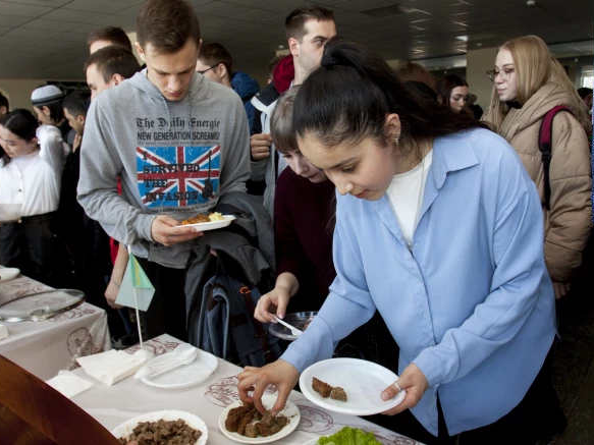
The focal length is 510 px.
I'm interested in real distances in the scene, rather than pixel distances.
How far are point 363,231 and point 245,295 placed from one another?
0.58 metres

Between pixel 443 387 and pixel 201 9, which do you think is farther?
pixel 201 9

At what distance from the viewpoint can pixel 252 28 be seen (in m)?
9.28

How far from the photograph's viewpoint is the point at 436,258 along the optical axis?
44.1 inches

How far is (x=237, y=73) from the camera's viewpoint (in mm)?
3287

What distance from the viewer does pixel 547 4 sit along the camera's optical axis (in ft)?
27.9

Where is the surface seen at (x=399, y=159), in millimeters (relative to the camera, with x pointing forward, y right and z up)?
(1169, 238, 146)

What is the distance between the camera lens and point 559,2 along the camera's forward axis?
8.37 m

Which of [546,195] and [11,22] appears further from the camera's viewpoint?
[11,22]

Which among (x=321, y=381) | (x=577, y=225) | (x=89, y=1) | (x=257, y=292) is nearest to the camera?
(x=321, y=381)

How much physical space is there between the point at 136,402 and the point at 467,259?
834mm

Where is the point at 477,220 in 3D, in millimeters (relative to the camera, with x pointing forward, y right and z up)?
(1091, 390, 4)

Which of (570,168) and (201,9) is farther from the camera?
(201,9)

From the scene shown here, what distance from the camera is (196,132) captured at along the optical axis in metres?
1.89

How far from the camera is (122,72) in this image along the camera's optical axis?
241cm

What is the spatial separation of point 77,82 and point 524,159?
56.3ft

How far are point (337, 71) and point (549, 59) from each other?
1733 millimetres

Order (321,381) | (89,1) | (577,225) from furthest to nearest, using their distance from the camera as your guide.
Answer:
1. (89,1)
2. (577,225)
3. (321,381)

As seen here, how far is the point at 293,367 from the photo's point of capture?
112cm

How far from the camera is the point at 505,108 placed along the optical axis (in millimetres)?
2659

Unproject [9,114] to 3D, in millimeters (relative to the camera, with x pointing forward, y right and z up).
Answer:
(3281, -1861, 700)

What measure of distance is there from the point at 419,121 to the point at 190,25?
0.98m

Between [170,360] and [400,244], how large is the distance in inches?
27.0
